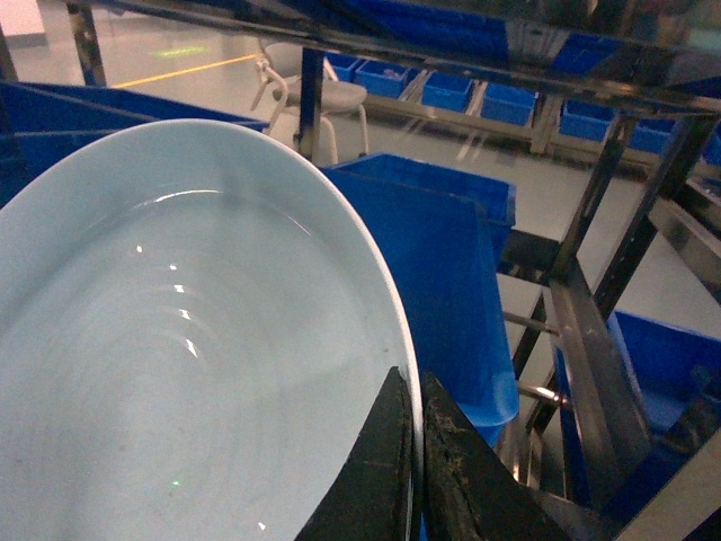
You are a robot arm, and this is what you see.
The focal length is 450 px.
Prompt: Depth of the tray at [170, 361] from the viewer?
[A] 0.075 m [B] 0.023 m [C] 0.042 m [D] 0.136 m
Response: D

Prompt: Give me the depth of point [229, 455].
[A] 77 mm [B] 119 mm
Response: B

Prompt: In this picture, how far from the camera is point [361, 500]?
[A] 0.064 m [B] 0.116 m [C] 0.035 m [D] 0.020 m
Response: A

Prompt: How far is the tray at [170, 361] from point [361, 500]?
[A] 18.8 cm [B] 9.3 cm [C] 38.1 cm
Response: B

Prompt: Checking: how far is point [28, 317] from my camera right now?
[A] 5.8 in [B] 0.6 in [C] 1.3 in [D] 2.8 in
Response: A

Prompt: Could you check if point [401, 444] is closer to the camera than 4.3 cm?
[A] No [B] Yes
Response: A

